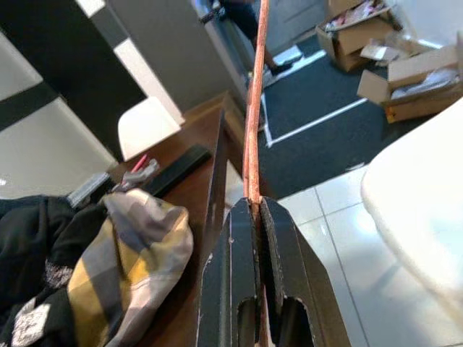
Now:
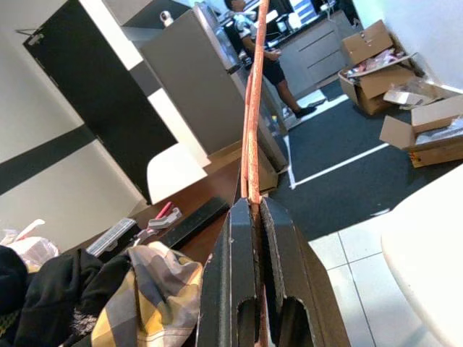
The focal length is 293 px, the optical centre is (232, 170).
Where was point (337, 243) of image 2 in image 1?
[313, 197]
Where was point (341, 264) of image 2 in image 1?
[318, 217]
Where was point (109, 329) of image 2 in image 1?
[87, 279]
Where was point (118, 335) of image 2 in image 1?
[98, 285]
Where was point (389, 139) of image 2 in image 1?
[366, 94]
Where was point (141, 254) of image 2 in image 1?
[118, 202]
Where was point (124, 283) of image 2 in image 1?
[101, 232]
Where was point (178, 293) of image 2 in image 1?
[162, 240]
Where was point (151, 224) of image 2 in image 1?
[127, 177]
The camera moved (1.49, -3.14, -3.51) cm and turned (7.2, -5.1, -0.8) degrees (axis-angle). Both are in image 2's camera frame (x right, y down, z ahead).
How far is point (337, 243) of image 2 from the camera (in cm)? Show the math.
Match in image 1: (313, 197)
Lens distortion: small
Without the rotation = (313, 197) rotated by (-7.2, 5.1, 0.8) degrees = (343, 238)
Parallax in x = 343 - 337 = 6 px, too small to triangulate
Depth ≈ 131.2 cm
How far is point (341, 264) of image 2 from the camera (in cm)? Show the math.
Match in image 1: (318, 217)
Lens distortion: small
Without the rotation = (318, 217) rotated by (-7.2, 5.1, 0.8) degrees = (349, 259)
Parallax in x = 349 - 341 = 8 px, too small to triangulate
Depth ≈ 120.9 cm
